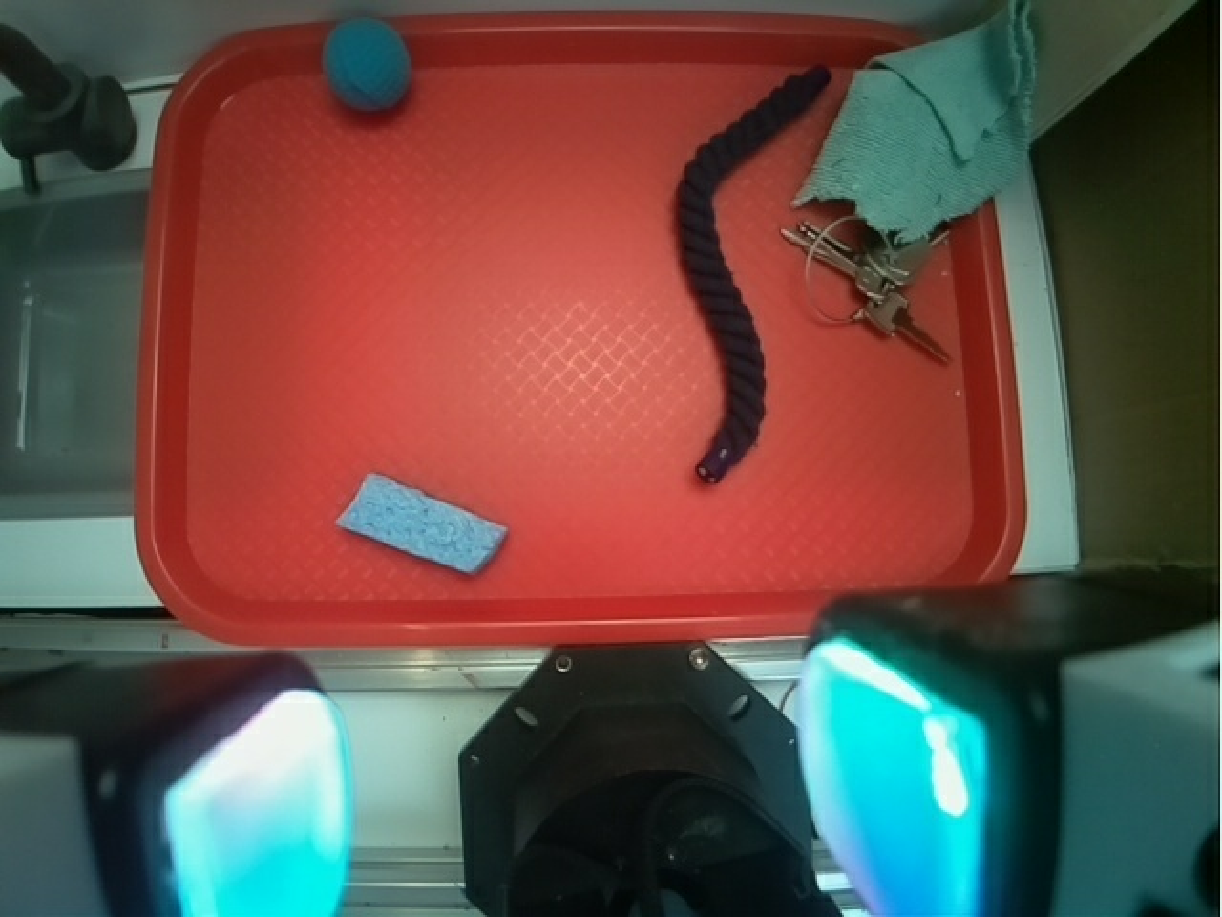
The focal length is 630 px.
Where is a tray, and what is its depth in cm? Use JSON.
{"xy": [571, 285], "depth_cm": 30.7}
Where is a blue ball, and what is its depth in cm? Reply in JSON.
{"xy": [365, 63], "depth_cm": 28.2}
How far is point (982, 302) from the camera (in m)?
0.30
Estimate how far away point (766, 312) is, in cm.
30.8
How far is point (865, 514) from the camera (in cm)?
30.2
